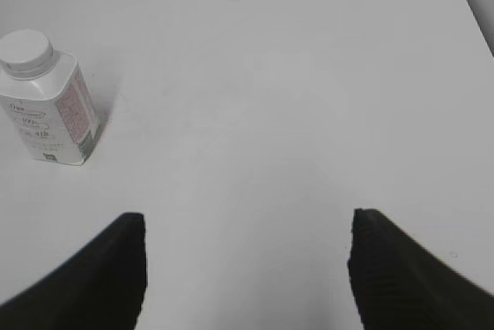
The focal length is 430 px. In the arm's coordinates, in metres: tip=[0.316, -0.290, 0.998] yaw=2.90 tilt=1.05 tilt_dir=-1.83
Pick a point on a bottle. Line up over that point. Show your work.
Bottle: at (49, 116)
Where the gripper would land: below the picture
Offset right in the picture ≈ -0.157 m
Offset up in the picture ≈ 0.188 m
Picture right, in the arm's axes = (cos(yaw), sin(yaw)) = (cos(2.90), sin(2.90)) = (-0.971, 0.239)
Picture up, in the arm's axes = (-sin(yaw), cos(yaw)) = (-0.239, -0.971)
Move = offset right · picture right + offset up · picture up = -0.157 · (-0.971, 0.239) + 0.188 · (-0.239, -0.971) = (0.108, -0.220) m
Goal = tip + move = (0.316, -0.290) + (0.108, -0.220) = (0.424, -0.510) m
Distance to move = √(0.108² + (-0.220)²) = 0.245 m
Lined up before the move (within 0.02 m)? 0.245 ≥ 0.02, so no
